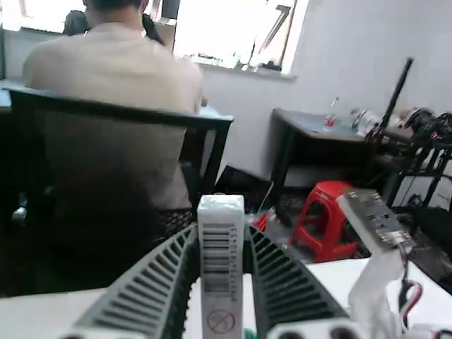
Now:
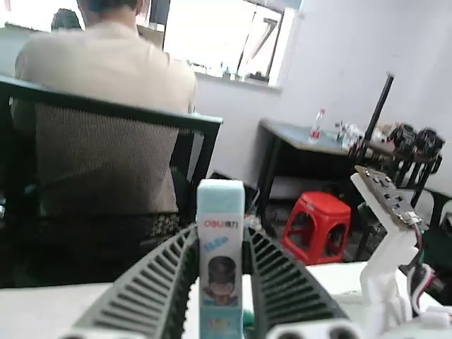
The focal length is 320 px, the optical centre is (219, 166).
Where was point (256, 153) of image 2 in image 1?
[270, 144]
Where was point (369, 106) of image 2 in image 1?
[386, 92]
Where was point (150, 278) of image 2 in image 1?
on the gripper
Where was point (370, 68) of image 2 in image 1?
[386, 52]
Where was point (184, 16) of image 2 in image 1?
[195, 8]
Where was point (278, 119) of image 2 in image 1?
[292, 109]
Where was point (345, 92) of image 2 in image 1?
[361, 78]
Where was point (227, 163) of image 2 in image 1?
[240, 155]
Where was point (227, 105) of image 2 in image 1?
[239, 96]
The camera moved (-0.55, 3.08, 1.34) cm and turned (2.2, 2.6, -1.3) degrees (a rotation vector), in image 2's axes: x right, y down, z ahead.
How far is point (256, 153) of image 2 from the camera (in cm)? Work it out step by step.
Same point in image 1: (270, 144)
Lens distortion: small
Corrected for the turn = (270, 144) rotated by (-2.2, -2.6, 1.3) degrees = (255, 157)
Disparity in y = 157 − 153 = 4 px, too small to triangulate
Depth ≈ 270.3 cm
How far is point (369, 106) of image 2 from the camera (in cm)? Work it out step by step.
Same point in image 1: (386, 92)
Lens distortion: small
Corrected for the turn = (386, 92) rotated by (-2.2, -2.6, 1.3) degrees = (368, 110)
Disparity in y = 110 − 106 = 4 px, too small to triangulate
Depth ≈ 286.3 cm
